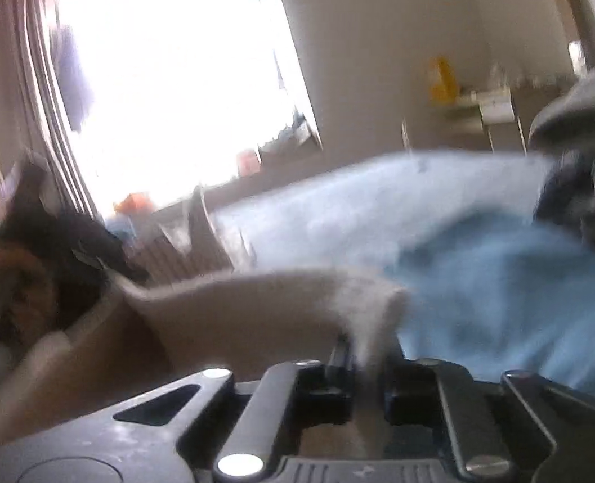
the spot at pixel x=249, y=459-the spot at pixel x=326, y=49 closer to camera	spot at pixel x=249, y=459
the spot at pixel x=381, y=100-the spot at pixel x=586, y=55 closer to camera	spot at pixel x=586, y=55
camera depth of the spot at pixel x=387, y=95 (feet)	7.7
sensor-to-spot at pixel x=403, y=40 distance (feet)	7.5
